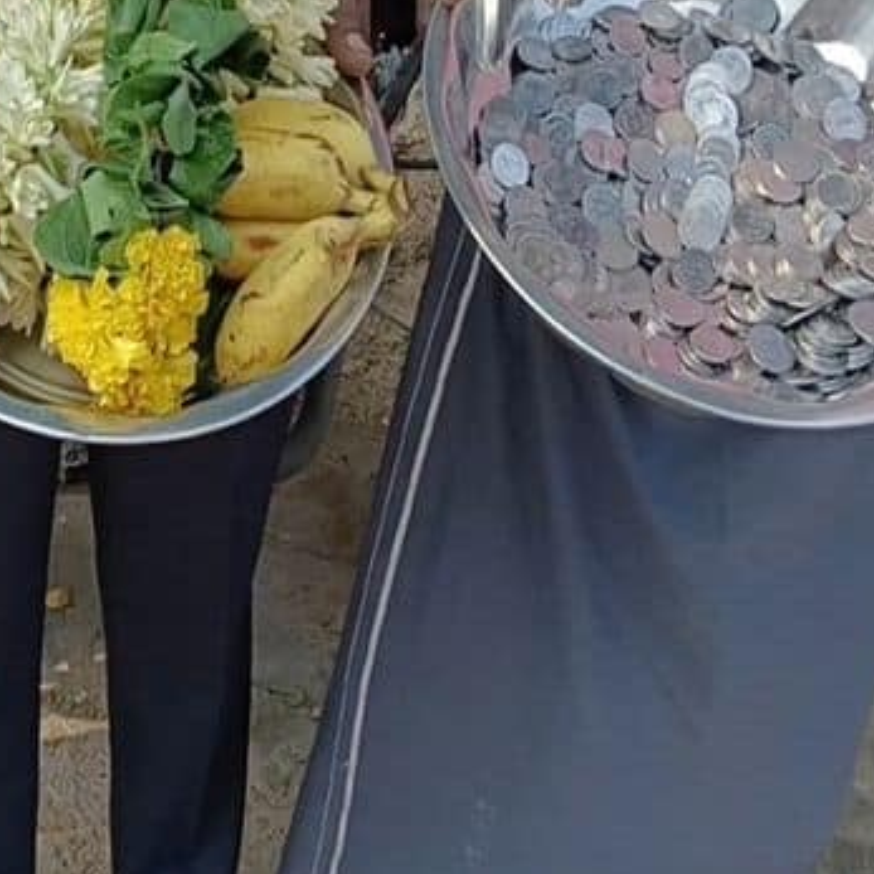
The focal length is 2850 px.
Q: Give me the longest visible dimension of the yellow banana at column 295, row 290.
A: Approximately 0.13m.
